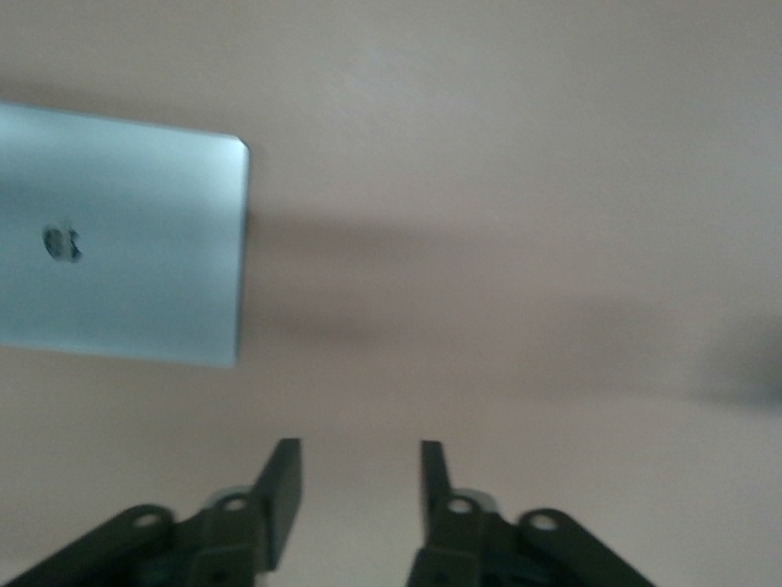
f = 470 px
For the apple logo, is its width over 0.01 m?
Yep.

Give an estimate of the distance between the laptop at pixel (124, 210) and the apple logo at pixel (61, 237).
Roughly 0.061 m.

